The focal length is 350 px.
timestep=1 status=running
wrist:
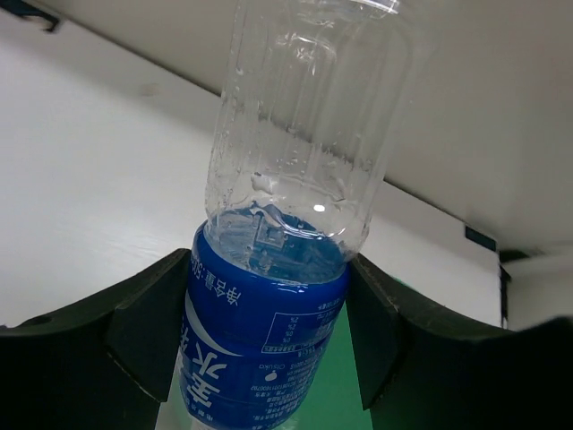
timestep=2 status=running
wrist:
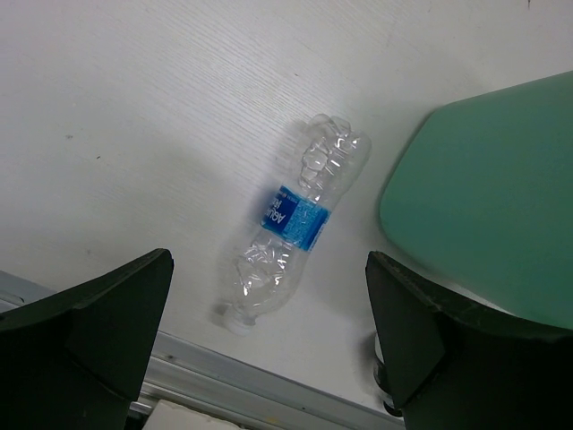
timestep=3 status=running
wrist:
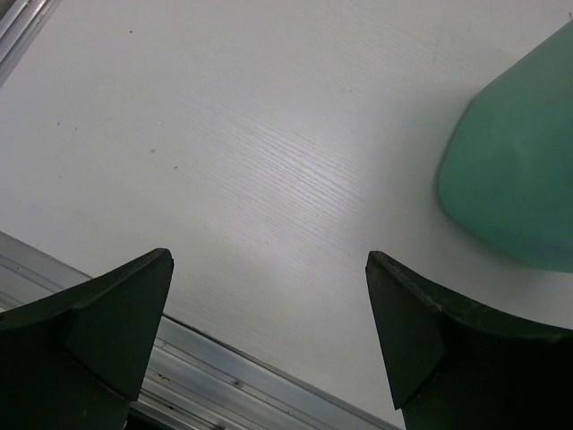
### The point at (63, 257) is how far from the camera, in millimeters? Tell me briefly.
About 326 millimeters.

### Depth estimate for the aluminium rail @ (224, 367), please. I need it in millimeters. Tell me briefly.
Roughly 335 millimeters.

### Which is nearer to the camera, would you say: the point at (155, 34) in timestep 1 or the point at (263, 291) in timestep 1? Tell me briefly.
Looks like the point at (263, 291) in timestep 1.

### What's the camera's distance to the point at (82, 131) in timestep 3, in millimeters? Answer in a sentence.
Its depth is about 339 millimeters.

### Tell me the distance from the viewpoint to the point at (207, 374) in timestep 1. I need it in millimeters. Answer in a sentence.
It's roughly 125 millimeters from the lens.

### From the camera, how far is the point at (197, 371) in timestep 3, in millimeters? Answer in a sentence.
It's roughly 331 millimeters from the lens.

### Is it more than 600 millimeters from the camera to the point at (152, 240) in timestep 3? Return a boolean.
False

